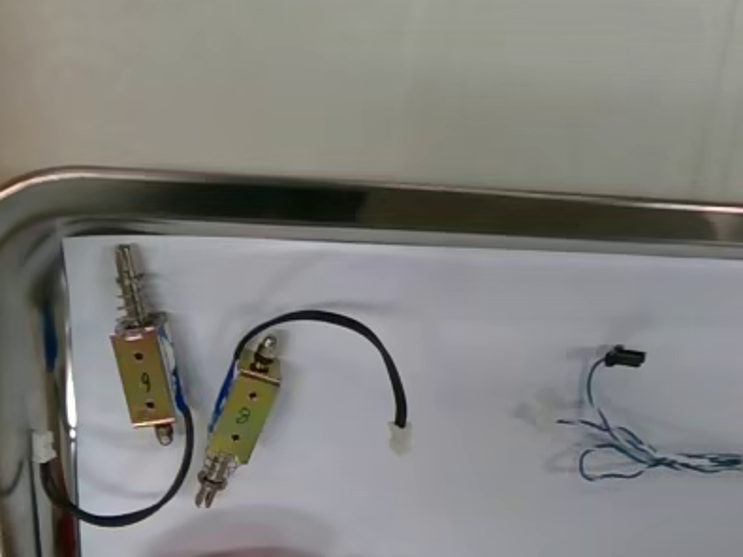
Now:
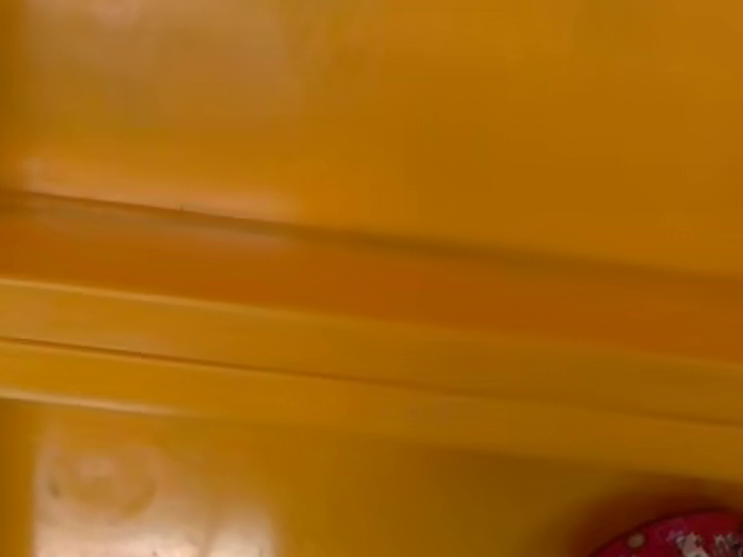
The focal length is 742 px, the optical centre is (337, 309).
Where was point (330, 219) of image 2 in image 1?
out of view
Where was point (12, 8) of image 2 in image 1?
out of view
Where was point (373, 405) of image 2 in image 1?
out of view
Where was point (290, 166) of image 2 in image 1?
out of view
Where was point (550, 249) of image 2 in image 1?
out of view
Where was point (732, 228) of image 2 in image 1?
out of view
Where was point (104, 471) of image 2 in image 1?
out of view
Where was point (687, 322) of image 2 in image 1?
out of view
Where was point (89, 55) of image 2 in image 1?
out of view
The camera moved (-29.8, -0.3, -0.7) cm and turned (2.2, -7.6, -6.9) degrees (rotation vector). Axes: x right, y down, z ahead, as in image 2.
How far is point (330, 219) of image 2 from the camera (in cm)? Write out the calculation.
Same point in image 1: out of view, so can't triangulate
Estimated depth ≈ 22.3 cm
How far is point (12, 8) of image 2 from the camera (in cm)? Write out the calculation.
Same point in image 1: out of view, so can't triangulate
Estimated depth ≈ 20.6 cm
